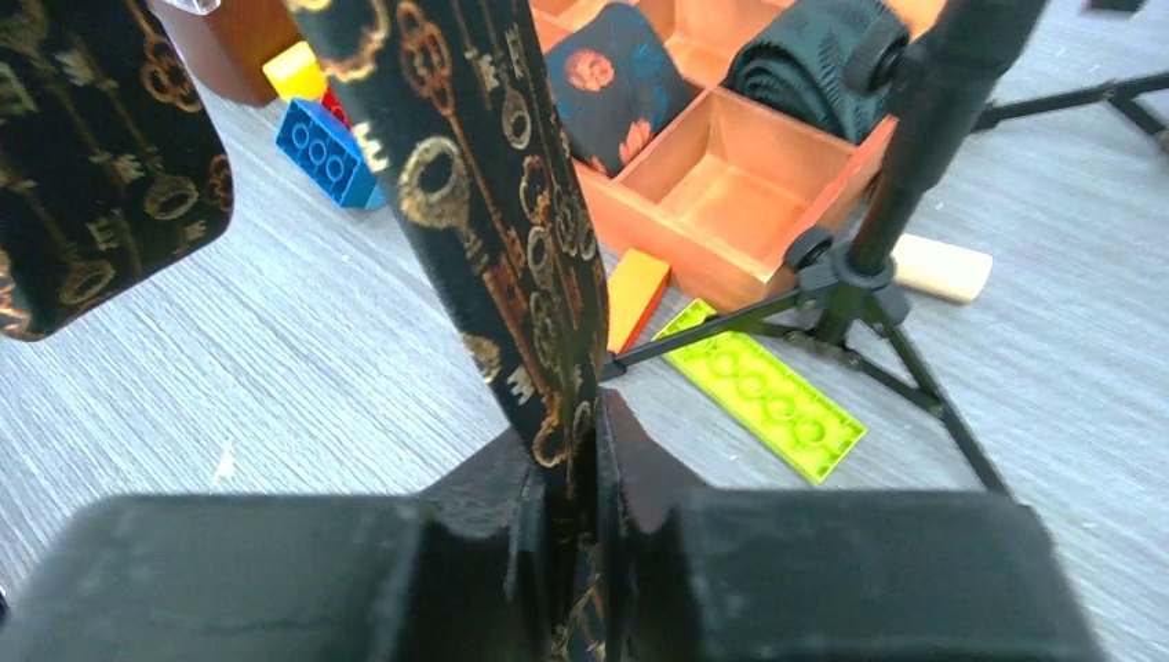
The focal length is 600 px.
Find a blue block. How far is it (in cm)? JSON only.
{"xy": [314, 138], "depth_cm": 33.9}
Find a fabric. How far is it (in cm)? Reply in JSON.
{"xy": [622, 93], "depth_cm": 29.0}
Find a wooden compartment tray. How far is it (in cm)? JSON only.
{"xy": [740, 175], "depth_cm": 34.1}
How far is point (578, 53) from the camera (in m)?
0.29
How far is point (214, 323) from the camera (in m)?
0.33
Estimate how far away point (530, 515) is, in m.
0.08
